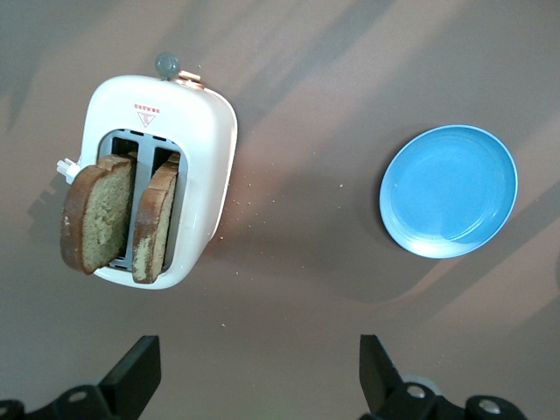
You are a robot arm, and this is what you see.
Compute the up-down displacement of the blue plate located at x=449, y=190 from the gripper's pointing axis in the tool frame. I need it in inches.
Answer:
up: 2.6
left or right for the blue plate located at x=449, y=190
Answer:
right
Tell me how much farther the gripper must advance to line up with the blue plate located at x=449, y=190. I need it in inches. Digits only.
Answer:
13.8
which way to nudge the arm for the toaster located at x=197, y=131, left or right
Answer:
left
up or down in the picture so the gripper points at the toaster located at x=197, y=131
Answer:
up
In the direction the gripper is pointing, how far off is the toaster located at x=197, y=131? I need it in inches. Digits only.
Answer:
6.7
